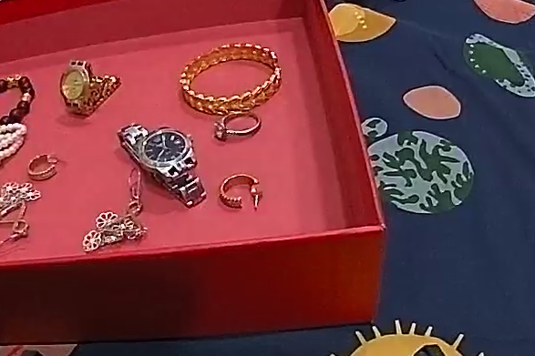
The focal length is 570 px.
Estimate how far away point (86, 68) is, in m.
0.296
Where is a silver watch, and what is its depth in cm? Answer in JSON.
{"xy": [163, 151], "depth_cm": 24.7}
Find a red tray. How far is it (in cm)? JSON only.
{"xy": [284, 283], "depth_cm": 17.4}
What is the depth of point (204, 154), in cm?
27.0
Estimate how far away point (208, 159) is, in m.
0.267
